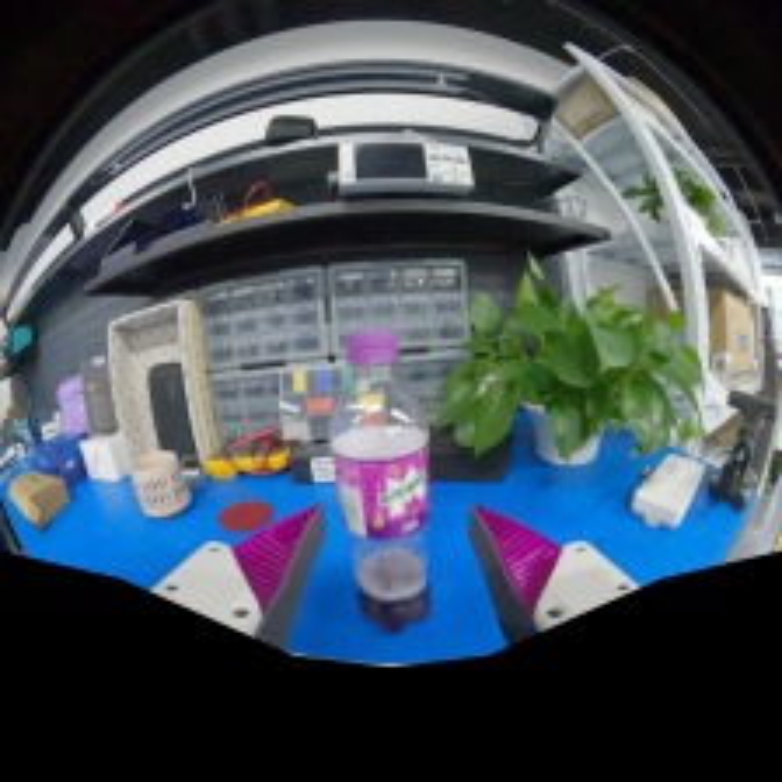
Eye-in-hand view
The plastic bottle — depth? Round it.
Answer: About 16cm
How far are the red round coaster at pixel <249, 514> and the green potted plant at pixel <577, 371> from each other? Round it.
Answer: About 47cm
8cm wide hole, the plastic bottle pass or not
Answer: Yes
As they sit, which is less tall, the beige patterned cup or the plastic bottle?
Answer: The beige patterned cup
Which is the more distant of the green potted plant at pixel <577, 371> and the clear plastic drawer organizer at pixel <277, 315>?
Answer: The clear plastic drawer organizer
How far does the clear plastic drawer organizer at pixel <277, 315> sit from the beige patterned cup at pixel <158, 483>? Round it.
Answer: About 38cm
